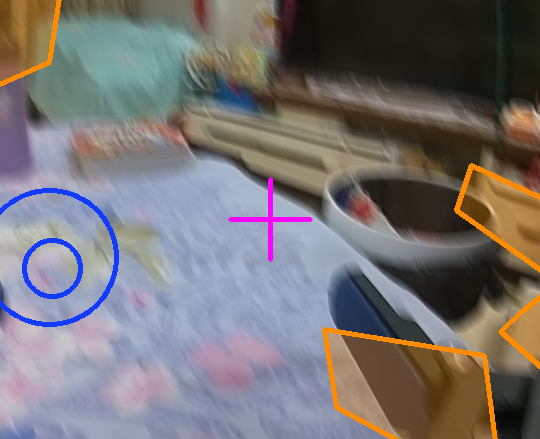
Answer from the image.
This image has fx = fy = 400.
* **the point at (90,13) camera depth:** 2363 millimetres.
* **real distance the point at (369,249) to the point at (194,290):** 161 millimetres.
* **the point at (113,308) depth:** 267 millimetres.
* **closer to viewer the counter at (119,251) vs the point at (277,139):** The counter at (119,251).
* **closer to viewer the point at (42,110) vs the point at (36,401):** The point at (36,401).
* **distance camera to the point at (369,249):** 359 millimetres.
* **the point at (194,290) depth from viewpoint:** 302 millimetres.
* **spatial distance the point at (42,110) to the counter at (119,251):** 2255 millimetres.
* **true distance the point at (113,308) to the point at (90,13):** 2831 millimetres.
